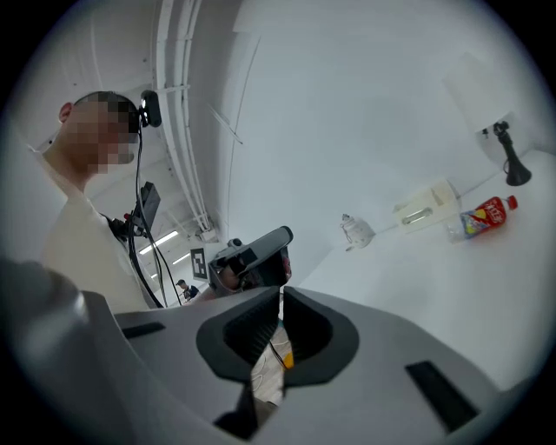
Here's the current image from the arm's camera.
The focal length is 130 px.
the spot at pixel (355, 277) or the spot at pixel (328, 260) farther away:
the spot at pixel (328, 260)
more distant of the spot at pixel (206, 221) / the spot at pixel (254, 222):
the spot at pixel (206, 221)
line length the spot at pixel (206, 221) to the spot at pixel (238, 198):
7.9 ft
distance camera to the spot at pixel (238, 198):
6.3 ft
